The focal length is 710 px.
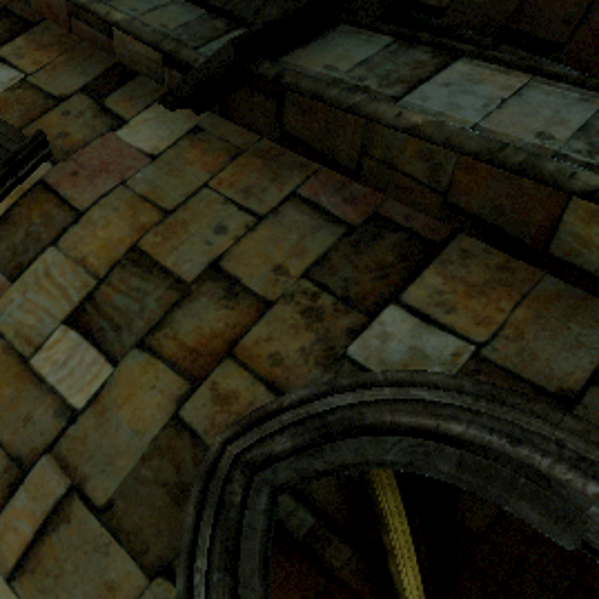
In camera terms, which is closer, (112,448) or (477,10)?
(112,448)

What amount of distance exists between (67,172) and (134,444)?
5.99 feet

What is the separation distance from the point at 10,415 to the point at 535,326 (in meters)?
2.59

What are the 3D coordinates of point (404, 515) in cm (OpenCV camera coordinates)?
(121, 267, 947)

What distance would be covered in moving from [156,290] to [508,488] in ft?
6.11

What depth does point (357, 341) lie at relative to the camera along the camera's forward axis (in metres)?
3.44

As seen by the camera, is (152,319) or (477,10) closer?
(152,319)

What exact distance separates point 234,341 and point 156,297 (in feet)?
1.68

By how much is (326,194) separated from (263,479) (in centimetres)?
160

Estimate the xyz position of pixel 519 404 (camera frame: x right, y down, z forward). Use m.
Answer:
(0.86, 0.41, 3.13)

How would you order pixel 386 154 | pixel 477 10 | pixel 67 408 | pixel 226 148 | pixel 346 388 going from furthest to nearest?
pixel 477 10, pixel 226 148, pixel 386 154, pixel 67 408, pixel 346 388

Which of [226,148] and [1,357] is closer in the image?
[1,357]

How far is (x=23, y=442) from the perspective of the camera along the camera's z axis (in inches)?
137

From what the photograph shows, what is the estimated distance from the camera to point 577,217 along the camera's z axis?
3.35 meters

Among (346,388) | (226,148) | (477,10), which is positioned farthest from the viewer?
(477,10)

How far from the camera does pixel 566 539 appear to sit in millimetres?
3198

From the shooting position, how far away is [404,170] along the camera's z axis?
3.80 m

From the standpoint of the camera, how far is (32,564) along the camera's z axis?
3.28m

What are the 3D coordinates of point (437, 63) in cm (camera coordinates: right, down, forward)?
(72, -129, 396)

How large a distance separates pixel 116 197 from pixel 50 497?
1.73 meters

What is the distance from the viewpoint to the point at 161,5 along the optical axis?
4.78m

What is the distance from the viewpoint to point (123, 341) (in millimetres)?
3578

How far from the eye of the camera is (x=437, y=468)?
10.9 ft
